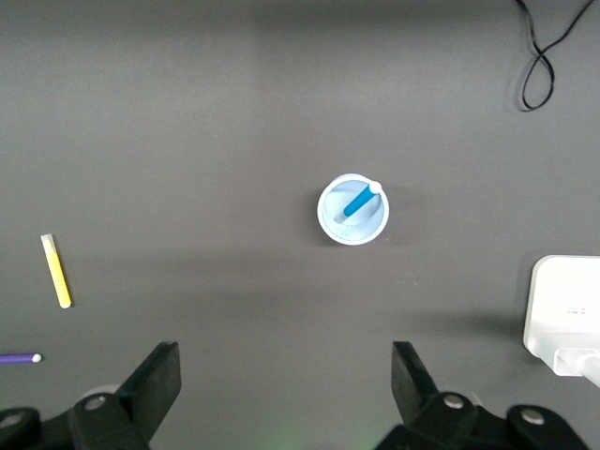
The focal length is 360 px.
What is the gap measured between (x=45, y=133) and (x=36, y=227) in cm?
16.0

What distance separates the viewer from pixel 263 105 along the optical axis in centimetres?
54.2

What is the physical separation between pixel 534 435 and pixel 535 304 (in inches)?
22.25

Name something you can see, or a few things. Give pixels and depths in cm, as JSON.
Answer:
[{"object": "blue cup", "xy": [353, 209], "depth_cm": 50.2}]

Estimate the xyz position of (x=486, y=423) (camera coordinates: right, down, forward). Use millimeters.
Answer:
(52, 55, 101)

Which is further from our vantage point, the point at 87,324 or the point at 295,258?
the point at 87,324

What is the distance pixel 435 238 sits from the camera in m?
0.563

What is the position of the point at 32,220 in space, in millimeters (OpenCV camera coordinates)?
(-458, -10, 610)

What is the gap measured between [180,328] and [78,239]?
23.0 centimetres

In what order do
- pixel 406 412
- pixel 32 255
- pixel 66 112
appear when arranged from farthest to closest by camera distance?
pixel 32 255 > pixel 66 112 > pixel 406 412

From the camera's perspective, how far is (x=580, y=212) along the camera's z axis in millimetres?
538

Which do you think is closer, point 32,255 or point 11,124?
point 11,124

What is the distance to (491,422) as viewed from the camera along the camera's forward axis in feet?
0.334

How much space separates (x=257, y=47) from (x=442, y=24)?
262mm

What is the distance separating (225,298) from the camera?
0.612m

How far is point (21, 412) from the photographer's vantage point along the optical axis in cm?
10.0

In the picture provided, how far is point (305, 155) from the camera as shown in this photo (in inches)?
21.73

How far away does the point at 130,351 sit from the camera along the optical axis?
2.125 feet
